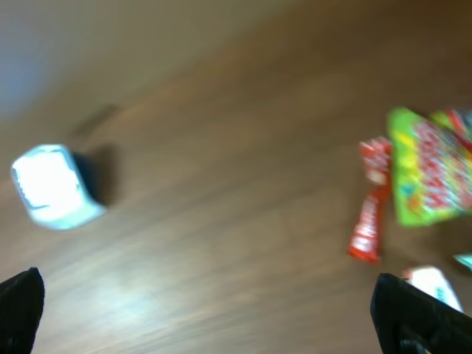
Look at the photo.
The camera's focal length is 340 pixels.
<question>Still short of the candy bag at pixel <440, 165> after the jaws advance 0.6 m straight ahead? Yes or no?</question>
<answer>No.</answer>
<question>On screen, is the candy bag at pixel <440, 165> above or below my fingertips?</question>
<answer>Above.</answer>
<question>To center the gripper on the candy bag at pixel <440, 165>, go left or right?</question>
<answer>Right.</answer>
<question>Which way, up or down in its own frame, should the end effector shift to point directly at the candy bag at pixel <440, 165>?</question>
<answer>Down.</answer>
